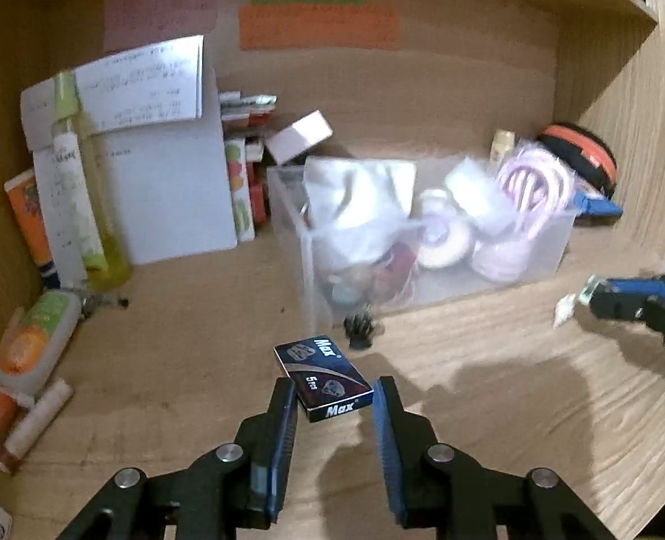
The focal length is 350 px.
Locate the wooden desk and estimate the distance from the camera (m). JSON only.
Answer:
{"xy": [477, 386], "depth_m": 0.189}

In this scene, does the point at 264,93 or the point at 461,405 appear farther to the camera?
the point at 264,93

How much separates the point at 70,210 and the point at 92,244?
40mm

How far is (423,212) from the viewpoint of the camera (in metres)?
0.282

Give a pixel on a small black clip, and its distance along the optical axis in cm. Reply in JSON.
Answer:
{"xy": [362, 327], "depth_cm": 22.1}

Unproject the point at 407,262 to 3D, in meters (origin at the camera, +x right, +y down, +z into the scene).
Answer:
(0.050, -0.005, 0.227)

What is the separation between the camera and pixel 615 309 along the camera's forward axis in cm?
16.6

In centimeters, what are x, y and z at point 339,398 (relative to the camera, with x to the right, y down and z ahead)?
(0.3, 4.6, 11.8)

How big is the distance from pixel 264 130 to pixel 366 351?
0.792ft

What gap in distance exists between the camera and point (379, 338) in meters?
0.230

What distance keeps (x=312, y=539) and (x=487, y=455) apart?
99 mm

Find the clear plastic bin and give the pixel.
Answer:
[544,253]

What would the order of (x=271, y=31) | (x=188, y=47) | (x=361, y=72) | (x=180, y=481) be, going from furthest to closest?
(x=361, y=72) > (x=271, y=31) > (x=188, y=47) > (x=180, y=481)

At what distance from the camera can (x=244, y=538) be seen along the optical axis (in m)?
0.115

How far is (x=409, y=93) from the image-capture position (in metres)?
0.437

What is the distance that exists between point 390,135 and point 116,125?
35.5cm

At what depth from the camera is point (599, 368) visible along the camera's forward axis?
0.189 metres

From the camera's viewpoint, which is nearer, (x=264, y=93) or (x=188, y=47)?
(x=188, y=47)

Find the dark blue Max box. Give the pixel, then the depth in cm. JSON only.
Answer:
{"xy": [324, 380], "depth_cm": 12.8}

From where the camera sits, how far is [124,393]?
7.26 inches

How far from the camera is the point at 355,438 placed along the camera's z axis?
0.536ft
